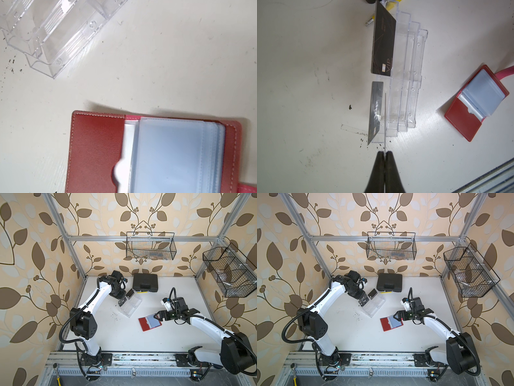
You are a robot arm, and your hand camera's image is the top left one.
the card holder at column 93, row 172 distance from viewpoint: 20.5 cm.
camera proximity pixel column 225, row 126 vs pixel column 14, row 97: Pixel column 225, row 126.
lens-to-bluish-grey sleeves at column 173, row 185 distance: 17.1 cm.
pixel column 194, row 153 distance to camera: 16.5 cm.
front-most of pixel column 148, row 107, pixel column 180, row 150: Pixel column 180, row 150.
